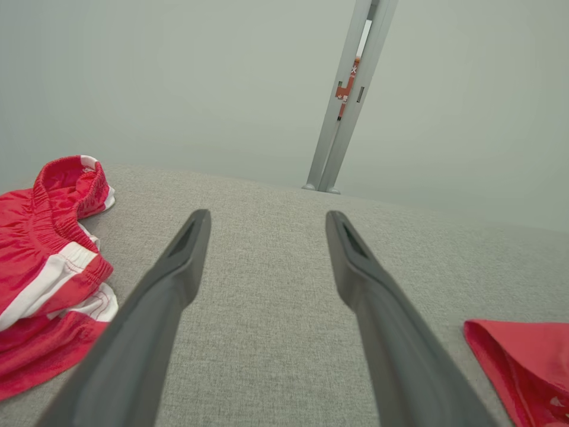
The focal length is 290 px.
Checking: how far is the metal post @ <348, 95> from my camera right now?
0.665 m.
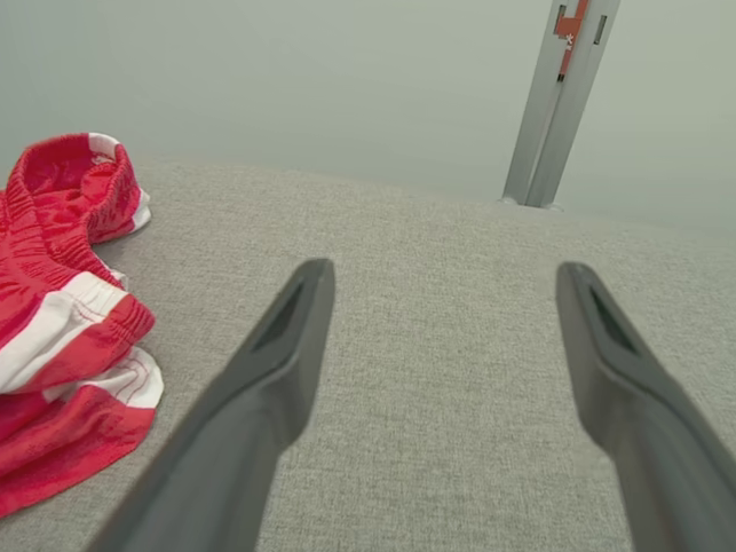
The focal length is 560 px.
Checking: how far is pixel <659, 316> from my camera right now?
0.331 m.
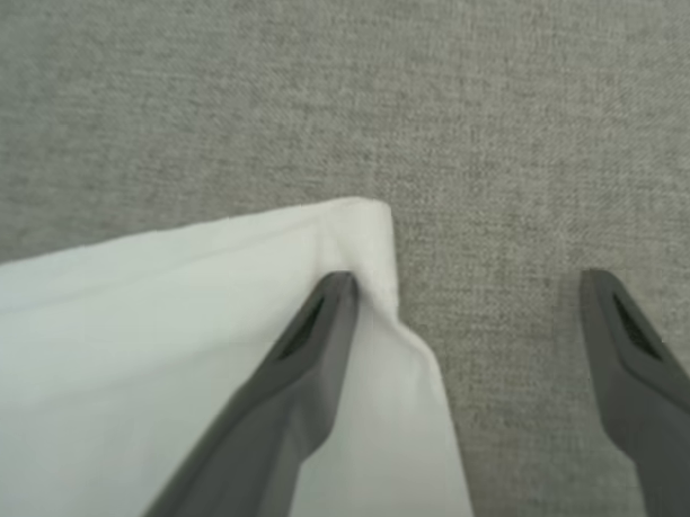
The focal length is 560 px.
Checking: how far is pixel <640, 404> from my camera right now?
0.073 m.
